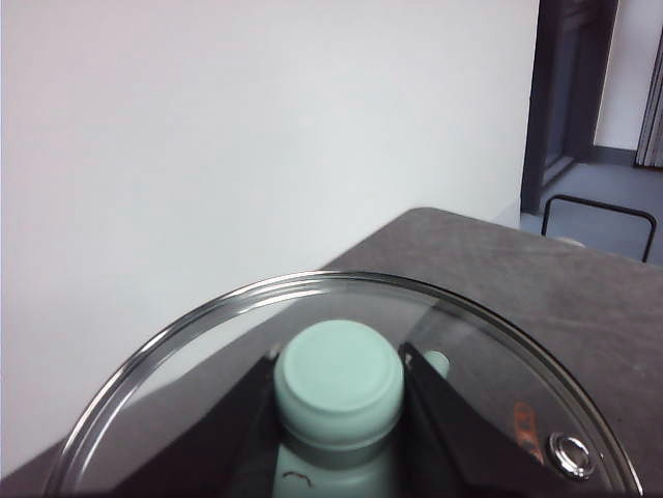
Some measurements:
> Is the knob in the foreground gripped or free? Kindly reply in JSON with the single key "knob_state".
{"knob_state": "gripped"}
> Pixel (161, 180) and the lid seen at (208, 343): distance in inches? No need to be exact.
approximately 20 inches
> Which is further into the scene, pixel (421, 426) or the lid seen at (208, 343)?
the lid seen at (208, 343)
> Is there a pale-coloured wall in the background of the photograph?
Yes, there is a pale wall in the background.
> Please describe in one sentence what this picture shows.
A round, transparent glass lid with a metal rim and a pale green knob is held by dark gripper fingers above a dark brown-grey surface, with a pale wall behind it.
